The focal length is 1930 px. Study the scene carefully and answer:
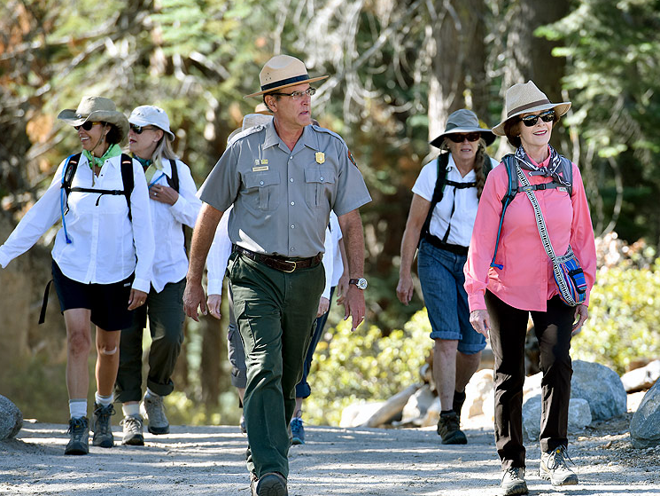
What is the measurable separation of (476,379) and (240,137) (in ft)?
30.0

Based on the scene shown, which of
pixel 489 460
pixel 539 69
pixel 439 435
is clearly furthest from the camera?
pixel 539 69

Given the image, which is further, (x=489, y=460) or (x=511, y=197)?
(x=489, y=460)

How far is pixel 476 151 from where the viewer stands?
13.9 metres

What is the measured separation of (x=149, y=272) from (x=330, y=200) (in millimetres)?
2996

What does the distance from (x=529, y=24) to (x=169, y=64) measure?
12917 millimetres

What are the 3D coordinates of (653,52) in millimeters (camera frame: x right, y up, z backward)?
(4728, 2850, -28219)

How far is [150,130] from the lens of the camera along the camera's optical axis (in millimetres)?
14137

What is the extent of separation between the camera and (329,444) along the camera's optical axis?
1458cm

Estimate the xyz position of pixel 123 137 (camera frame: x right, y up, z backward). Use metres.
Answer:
(-1.39, 0.75, -13.02)

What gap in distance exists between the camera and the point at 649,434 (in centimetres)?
1151

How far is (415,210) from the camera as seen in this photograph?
45.3ft

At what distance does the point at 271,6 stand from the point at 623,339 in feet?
53.9

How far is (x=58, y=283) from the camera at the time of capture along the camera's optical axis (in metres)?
12.4

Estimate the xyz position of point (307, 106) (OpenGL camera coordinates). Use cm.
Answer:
(-11, 70, -948)

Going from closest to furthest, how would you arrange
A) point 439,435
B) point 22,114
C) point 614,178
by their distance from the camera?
point 439,435, point 22,114, point 614,178

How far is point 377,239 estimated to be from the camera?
4319 cm

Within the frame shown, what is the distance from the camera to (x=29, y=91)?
1306 inches

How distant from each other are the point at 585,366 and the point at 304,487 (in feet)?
16.8

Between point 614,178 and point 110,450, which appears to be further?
point 614,178

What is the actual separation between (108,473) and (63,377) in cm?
1331

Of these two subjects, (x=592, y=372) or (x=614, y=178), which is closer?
(x=592, y=372)

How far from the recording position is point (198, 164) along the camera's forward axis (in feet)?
119
